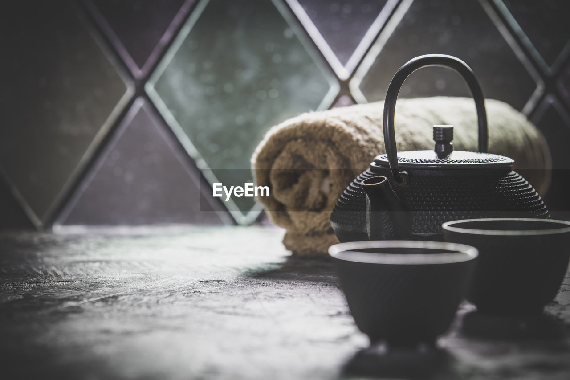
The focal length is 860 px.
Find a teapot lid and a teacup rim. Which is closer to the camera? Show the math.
Teapot lid: pixel (445, 155), depth ~ 60.1 cm
Teacup rim: pixel (401, 258), depth ~ 45.4 cm
Depths: 45.4 < 60.1
Closer to the camera: teacup rim
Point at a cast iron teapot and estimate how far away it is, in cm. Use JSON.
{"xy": [431, 179], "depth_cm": 58.7}
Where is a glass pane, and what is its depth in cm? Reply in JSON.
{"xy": [142, 180], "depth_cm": 97.5}
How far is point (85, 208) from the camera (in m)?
0.975
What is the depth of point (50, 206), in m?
0.967
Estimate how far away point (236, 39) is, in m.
0.953
